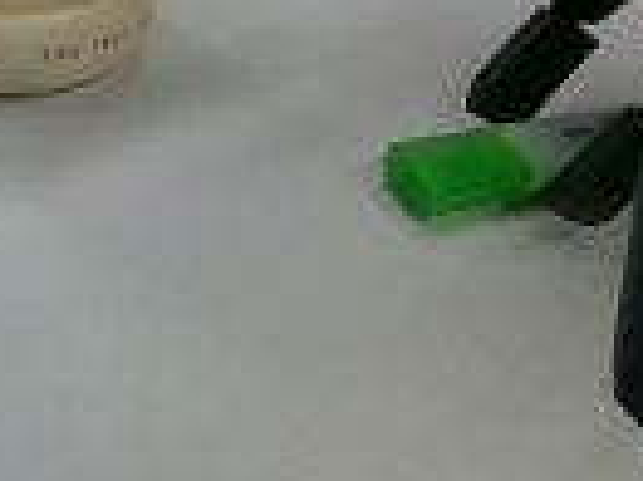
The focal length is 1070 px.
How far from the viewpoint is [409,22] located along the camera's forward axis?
41.3 centimetres

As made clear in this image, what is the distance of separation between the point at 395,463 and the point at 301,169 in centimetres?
10.4

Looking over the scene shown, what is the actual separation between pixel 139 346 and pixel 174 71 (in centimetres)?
11.9

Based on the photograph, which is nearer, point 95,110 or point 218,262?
point 218,262

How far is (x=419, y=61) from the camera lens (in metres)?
0.393

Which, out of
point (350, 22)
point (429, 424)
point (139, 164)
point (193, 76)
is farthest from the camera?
point (350, 22)

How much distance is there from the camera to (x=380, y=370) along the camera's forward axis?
0.277 meters

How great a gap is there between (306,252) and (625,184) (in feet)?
0.309

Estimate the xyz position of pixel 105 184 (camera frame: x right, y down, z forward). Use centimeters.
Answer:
(-6.1, -1.6, 29.8)

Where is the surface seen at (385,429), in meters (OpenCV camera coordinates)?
(0.014, 0.044, 0.264)

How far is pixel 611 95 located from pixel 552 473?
18.3cm

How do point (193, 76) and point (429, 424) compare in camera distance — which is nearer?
point (429, 424)

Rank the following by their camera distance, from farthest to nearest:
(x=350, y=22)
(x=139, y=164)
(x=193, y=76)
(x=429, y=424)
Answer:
(x=350, y=22) → (x=193, y=76) → (x=139, y=164) → (x=429, y=424)

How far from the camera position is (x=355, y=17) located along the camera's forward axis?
1.329 ft

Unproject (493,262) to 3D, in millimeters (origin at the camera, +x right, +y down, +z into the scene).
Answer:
(48, 6, 321)

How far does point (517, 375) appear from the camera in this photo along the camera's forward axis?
0.291 m

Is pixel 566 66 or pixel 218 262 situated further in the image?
pixel 566 66

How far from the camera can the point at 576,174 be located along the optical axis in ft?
1.058

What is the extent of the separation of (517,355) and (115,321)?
0.350 ft

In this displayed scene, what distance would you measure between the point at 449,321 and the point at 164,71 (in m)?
0.124

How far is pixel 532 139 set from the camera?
1.131 feet

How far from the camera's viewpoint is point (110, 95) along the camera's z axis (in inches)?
12.93

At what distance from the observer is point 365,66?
381 mm
